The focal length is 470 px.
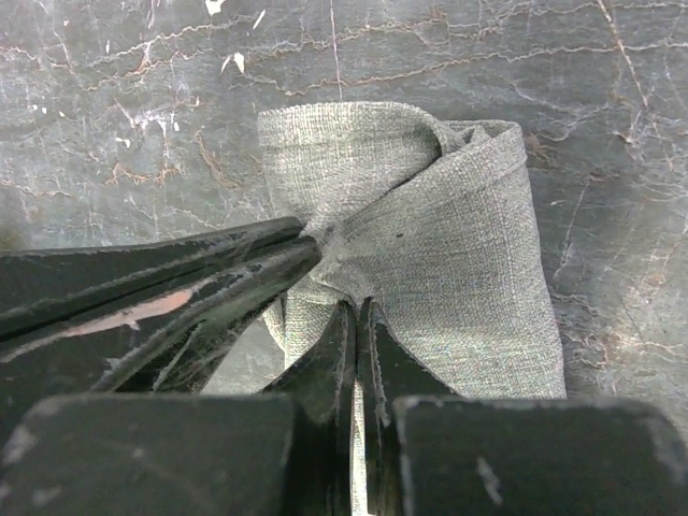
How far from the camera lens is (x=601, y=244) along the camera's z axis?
0.138m

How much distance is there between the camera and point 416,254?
0.438 ft

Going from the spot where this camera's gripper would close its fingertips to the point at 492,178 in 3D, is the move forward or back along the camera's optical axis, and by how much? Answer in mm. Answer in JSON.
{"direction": "back", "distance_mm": 29}

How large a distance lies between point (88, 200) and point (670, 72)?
0.811 ft

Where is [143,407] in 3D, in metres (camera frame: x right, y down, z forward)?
(-0.015, 0.011, 0.035)

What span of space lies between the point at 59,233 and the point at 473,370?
22.6cm

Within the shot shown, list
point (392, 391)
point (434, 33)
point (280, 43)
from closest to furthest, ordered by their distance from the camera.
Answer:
point (392, 391) < point (434, 33) < point (280, 43)

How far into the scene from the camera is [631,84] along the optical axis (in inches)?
5.04

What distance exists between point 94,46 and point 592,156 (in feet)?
0.719

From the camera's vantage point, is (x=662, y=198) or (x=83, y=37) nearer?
(x=662, y=198)

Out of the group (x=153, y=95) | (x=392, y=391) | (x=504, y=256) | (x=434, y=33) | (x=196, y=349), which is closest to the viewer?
(x=392, y=391)

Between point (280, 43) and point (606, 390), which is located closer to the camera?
point (606, 390)

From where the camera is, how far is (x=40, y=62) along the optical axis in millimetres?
238

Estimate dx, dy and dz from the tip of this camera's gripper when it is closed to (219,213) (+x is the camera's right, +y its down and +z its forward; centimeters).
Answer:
(-5.8, -3.6, 5.2)

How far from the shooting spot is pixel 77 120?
233mm

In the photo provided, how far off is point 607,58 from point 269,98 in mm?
117

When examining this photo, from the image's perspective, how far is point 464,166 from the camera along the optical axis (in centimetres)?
11.9

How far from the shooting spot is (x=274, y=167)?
13.2 cm

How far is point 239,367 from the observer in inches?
8.27

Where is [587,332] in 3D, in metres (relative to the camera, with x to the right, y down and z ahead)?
(0.077, 0.024, 0.143)

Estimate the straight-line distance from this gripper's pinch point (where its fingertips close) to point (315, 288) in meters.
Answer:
0.018

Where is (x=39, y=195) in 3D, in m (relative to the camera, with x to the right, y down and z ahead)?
(-0.162, -0.034, 0.255)

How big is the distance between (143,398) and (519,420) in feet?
0.091

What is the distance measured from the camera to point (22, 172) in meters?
0.258

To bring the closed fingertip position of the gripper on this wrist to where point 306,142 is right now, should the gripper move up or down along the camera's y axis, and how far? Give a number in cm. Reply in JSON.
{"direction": "up", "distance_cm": 4.9}

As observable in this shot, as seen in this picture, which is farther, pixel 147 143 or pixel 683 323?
pixel 147 143

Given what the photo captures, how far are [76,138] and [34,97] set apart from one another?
36 mm
